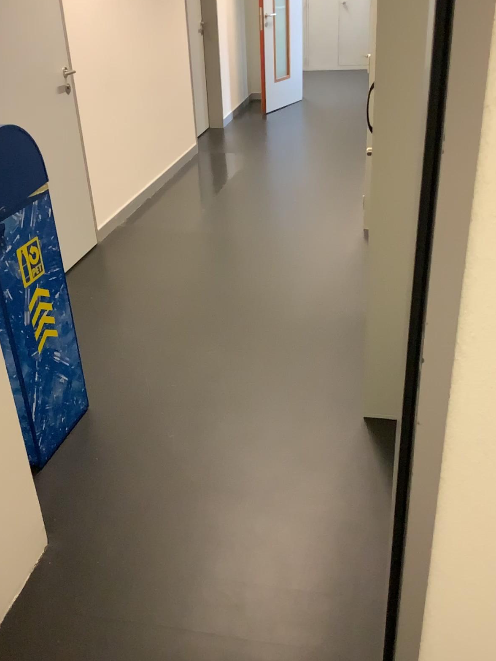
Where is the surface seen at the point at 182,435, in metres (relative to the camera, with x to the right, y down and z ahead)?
(-0.23, 0.38, 2.41)

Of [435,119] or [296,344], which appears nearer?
[435,119]

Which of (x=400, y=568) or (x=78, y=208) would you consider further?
(x=78, y=208)

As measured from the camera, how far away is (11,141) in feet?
6.44

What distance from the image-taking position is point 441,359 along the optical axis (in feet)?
2.58

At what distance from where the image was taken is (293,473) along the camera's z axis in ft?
7.21

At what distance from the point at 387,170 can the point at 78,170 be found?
213 cm

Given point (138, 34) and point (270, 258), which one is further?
point (138, 34)

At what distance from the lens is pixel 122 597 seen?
1775mm

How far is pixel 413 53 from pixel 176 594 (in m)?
1.52

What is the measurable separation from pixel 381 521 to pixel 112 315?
1.78 m

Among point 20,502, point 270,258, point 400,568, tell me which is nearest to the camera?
point 400,568

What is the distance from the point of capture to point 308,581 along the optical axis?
180 cm

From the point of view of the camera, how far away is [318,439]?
2342 millimetres

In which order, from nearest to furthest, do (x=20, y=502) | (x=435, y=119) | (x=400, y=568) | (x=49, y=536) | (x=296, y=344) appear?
(x=435, y=119), (x=400, y=568), (x=20, y=502), (x=49, y=536), (x=296, y=344)

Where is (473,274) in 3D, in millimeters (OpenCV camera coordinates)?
(252, -63, 748)

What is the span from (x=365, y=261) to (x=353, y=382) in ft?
1.55

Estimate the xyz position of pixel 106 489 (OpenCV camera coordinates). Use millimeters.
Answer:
(-455, 512, 2171)

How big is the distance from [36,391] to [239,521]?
0.79 metres

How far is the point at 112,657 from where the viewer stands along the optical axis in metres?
1.62

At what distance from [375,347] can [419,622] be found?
4.76 ft

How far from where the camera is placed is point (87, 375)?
110 inches

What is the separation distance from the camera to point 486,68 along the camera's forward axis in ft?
2.10
